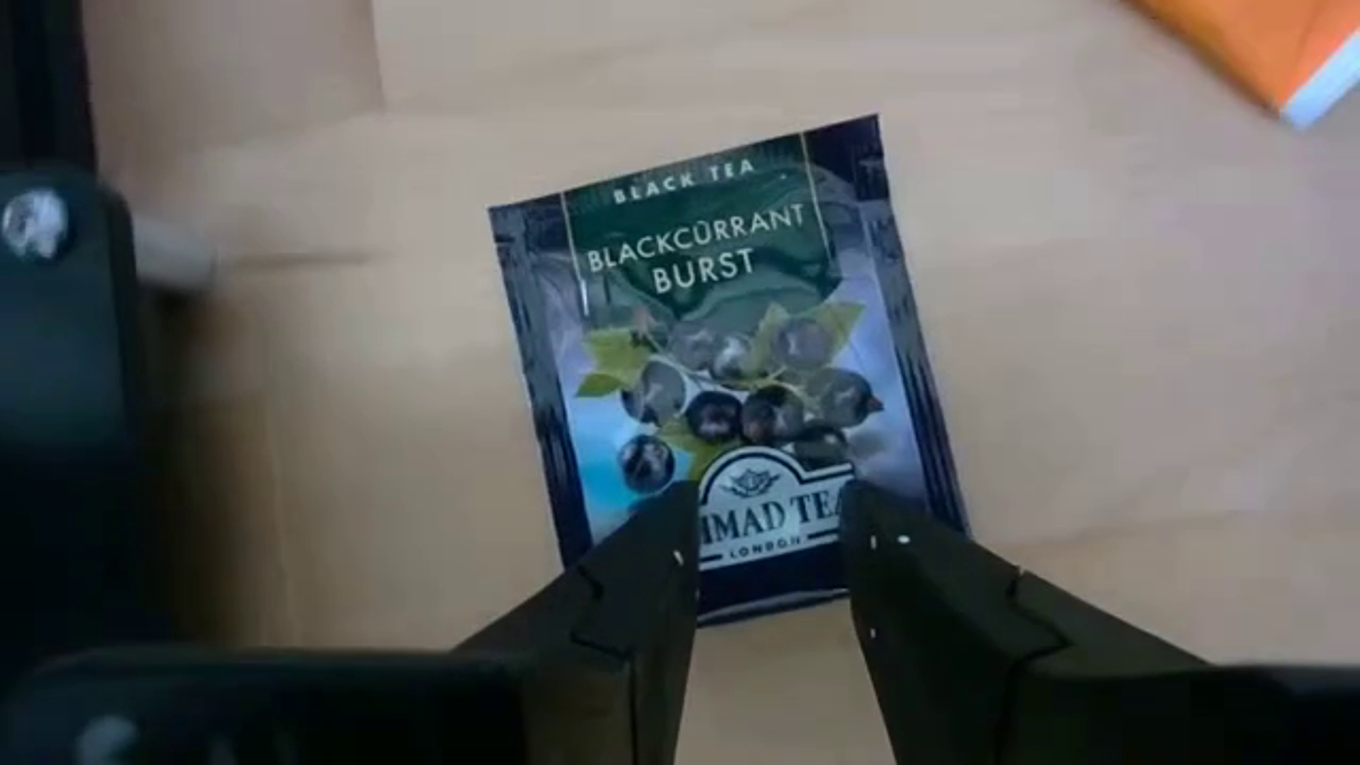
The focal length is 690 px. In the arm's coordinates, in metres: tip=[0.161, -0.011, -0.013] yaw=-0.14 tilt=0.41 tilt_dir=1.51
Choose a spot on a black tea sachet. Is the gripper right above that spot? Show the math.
Black tea sachet: pixel (723, 338)
Going straight down, the gripper lands at: (750, 510)
Offset right in the image ≈ -0.004 m
Offset up in the image ≈ 0.028 m
Image right, in the arm's axes = (cos(yaw), sin(yaw)) = (cos(-0.14), sin(-0.14)) = (0.990, -0.140)
Image up, in the arm's axes = (-sin(yaw), cos(yaw)) = (0.140, 0.990)
Move = offset right × image right + offset up × image up = -0.004 × (0.990, -0.140) + 0.028 × (0.140, 0.990) = (0.000, 0.028) m
New position = tip + move = (0.161, -0.011) + (0.000, 0.028) = (0.161, 0.017) m
Distance to move = √(0.000² + 0.028²) = 0.028 m
Lined up (within 0.02 m)? 0.028 ≥ 0.02, so no
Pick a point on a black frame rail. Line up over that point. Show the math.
Black frame rail: pixel (62, 319)
Going straight down, the gripper lands at: (750, 510)
Offset right in the image ≈ -0.100 m
Offset up in the image ≈ 0.028 m
Image right, in the arm's axes = (cos(yaw), sin(yaw)) = (cos(-0.14), sin(-0.14)) = (0.990, -0.140)
Image up, in the arm's axes = (-sin(yaw), cos(yaw)) = (0.140, 0.990)
Move = offset right × image right + offset up × image up = -0.100 × (0.990, -0.140) + 0.028 × (0.140, 0.990) = (-0.095, 0.042) m
New position = tip + move = (0.161, -0.011) + (-0.095, 0.042) = (0.066, 0.031) m
Distance to move = √((-0.095)² + 0.042²) = 0.104 m
Lined up already (within 0.02 m)? 0.104 ≥ 0.02, so no
